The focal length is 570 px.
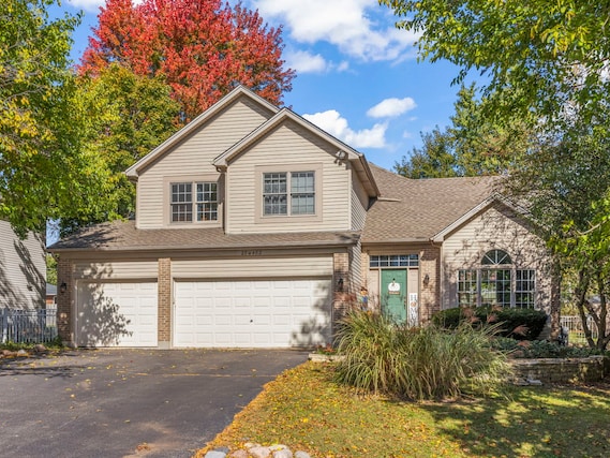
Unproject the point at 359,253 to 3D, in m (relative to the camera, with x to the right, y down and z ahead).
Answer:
(1.79, 0.81, 18.65)

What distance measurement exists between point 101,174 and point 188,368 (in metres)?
5.83

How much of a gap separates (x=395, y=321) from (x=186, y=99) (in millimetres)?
20422

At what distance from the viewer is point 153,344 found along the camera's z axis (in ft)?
57.2

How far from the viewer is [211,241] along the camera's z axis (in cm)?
1711

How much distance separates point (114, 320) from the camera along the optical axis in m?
17.8

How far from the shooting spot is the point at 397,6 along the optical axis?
10.7m

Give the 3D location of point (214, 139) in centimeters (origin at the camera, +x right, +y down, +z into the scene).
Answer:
(-301, -298, 1906)

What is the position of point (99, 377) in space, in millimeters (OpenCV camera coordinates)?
(-4180, 3004, 11558)

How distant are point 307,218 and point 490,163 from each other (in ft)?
41.7

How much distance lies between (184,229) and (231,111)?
425cm

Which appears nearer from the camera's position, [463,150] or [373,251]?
[373,251]

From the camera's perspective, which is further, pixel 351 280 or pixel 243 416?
pixel 351 280

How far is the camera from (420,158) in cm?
3746

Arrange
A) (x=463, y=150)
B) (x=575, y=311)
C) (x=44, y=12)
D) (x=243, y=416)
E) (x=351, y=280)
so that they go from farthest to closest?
(x=463, y=150), (x=575, y=311), (x=351, y=280), (x=44, y=12), (x=243, y=416)

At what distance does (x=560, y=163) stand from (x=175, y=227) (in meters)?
11.7

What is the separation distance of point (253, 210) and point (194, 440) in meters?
11.1

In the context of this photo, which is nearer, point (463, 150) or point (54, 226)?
point (54, 226)

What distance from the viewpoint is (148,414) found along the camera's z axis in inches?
330

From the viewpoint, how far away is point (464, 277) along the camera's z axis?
18034 mm

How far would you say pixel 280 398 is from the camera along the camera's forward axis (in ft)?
30.7

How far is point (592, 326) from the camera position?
1933cm

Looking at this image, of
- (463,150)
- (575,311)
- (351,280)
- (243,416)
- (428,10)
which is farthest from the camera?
(463,150)
